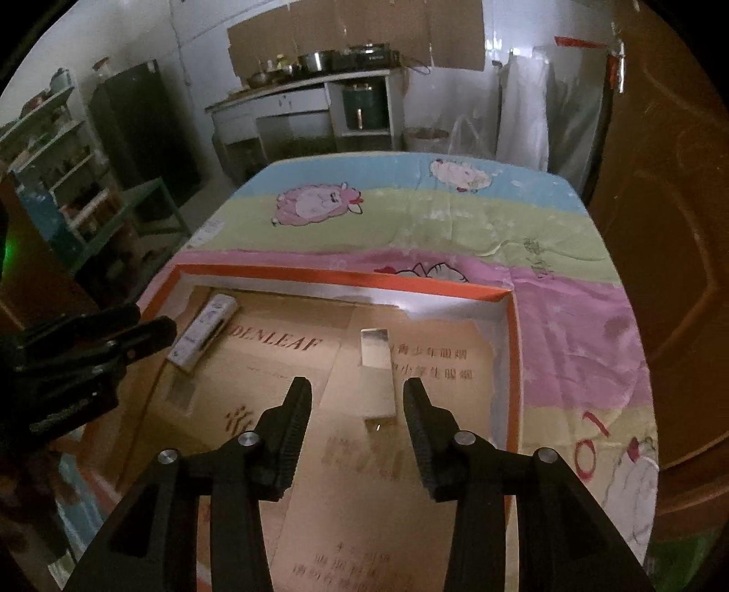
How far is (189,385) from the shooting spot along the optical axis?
0.186 m

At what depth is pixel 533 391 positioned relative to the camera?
0.509 ft

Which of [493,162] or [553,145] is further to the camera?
[553,145]

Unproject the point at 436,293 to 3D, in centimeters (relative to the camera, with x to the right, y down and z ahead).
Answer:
(5.2, -1.3, 18.5)

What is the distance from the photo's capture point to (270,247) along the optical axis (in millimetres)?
286

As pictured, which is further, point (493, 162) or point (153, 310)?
point (493, 162)

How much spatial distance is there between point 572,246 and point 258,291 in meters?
0.323

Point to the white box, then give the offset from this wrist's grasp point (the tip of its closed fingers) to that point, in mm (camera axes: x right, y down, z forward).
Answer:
(205, 330), offset (-126, -21, 75)

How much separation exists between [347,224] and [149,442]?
283 mm

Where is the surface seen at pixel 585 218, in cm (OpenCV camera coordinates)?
(29.4, -12.2, 26.4)

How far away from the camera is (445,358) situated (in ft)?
0.573

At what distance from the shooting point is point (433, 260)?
0.780 ft

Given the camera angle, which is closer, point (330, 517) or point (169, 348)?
point (330, 517)

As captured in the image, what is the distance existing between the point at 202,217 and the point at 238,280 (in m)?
1.987

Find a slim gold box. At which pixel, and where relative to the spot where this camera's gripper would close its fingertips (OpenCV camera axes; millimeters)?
(376, 378), offset (8, 1, 27)

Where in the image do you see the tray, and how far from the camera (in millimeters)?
[346,276], 197 millimeters

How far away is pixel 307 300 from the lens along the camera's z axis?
0.225 m

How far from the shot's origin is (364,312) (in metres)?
0.209

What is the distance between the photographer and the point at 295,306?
0.223 m

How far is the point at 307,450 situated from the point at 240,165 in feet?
6.933
